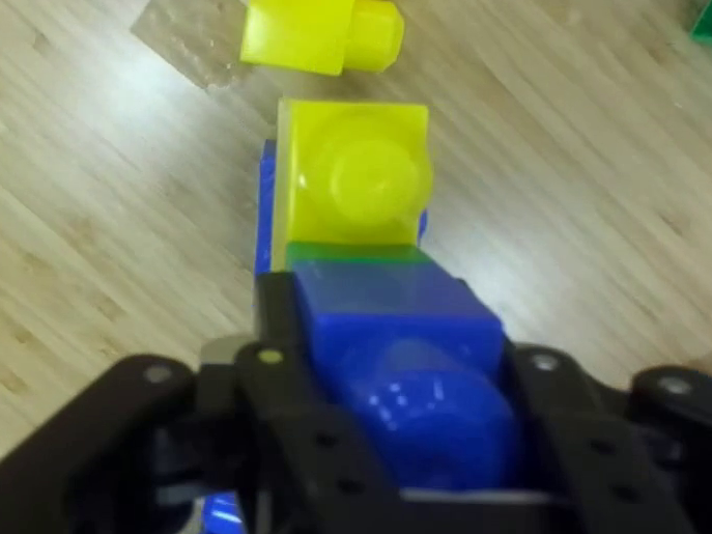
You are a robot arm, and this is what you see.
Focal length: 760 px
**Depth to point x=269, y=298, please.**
~5.9 inches.

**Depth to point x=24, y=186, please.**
~12.2 inches.

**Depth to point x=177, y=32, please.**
~11.6 inches.

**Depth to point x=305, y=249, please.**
~6.9 inches.

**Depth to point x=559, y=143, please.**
~12.9 inches.

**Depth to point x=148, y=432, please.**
~4.3 inches.

